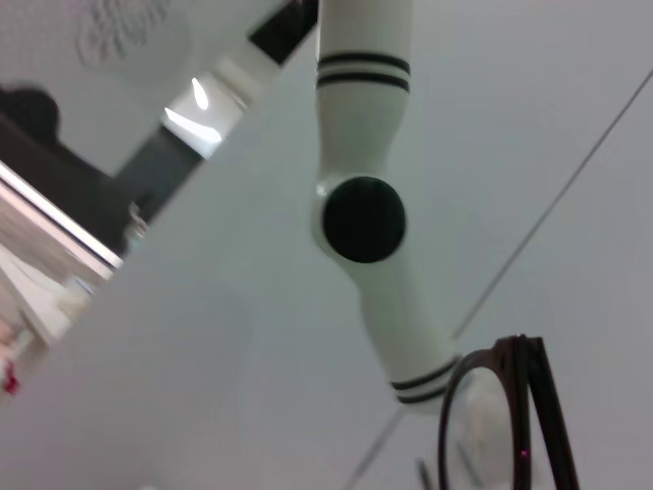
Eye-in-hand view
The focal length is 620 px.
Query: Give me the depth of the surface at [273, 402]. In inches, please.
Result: 29.4 inches from the camera.
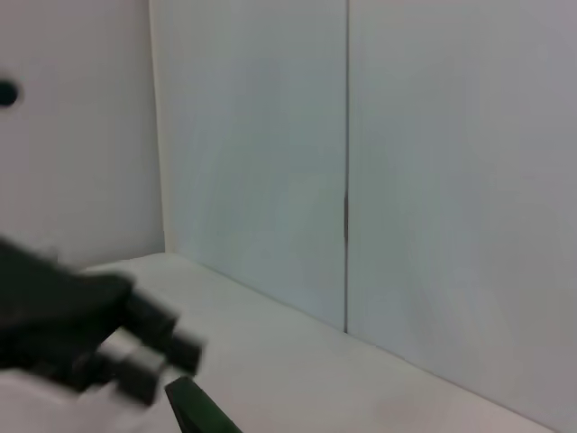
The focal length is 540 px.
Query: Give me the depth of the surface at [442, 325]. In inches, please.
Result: 19.9 inches from the camera.
